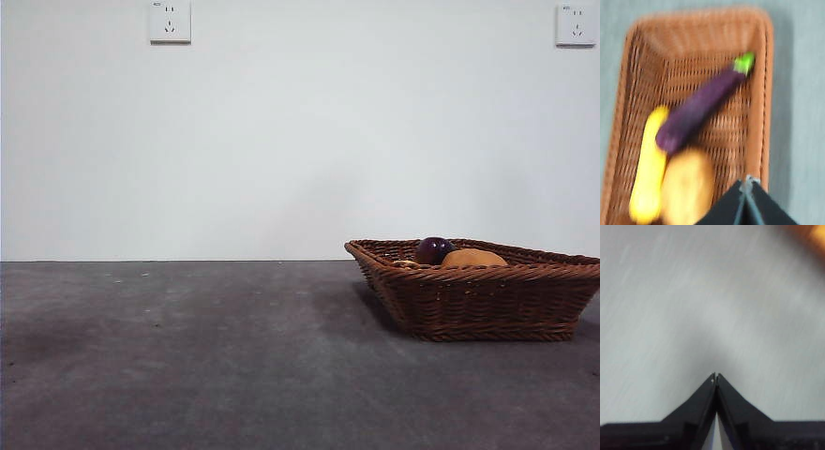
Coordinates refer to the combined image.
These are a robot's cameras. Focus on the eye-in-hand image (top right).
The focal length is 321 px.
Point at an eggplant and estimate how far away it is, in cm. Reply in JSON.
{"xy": [702, 103], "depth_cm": 38.4}
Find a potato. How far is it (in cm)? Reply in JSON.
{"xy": [686, 191], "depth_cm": 35.4}
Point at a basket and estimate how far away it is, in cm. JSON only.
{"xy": [757, 97], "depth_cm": 39.0}
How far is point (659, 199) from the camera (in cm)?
36.7
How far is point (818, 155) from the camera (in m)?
0.409
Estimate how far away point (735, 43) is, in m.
0.436
